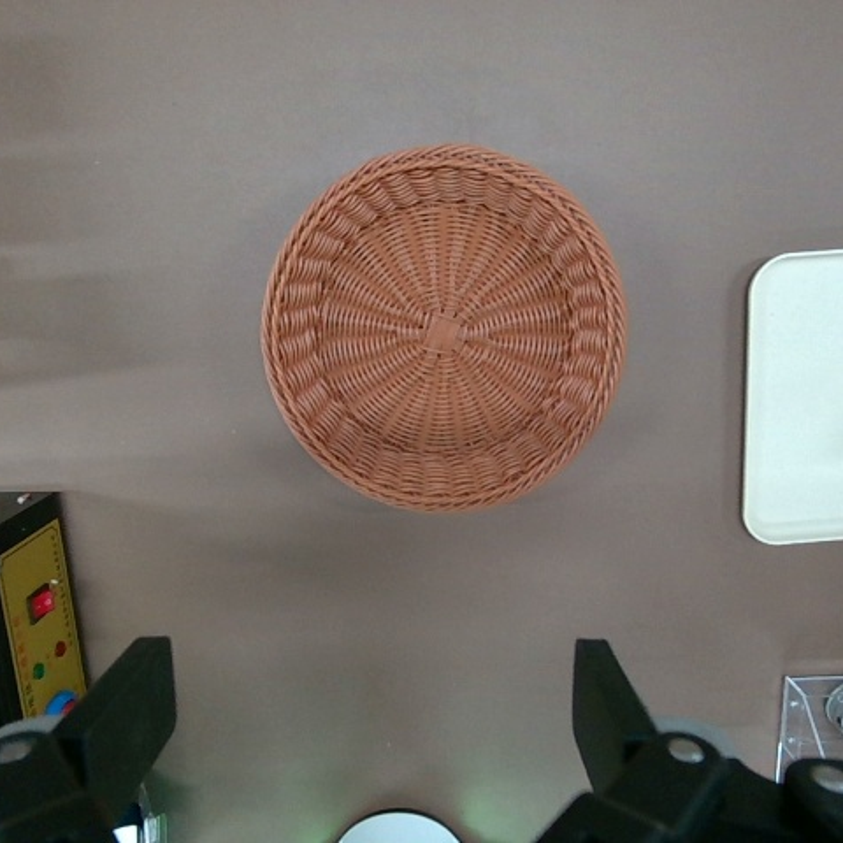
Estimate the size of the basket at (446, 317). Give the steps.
Physical span ≈ 29.2 cm
Edges: (315, 457), (573, 199)
Span in pixels = √((573 - 315)² + (457 - 199)²) = 365 px
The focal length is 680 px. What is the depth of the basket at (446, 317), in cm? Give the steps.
Distance = focal length · physical span / span in pixels = 680 · 29.2 / 365 = 54.4 cm
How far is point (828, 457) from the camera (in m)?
0.626
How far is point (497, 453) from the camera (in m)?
0.602
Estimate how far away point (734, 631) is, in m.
0.667
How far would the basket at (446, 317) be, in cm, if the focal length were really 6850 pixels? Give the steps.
Distance = focal length · physical span / span in pixels = 6850 · 29.2 / 365 = 548.0 cm
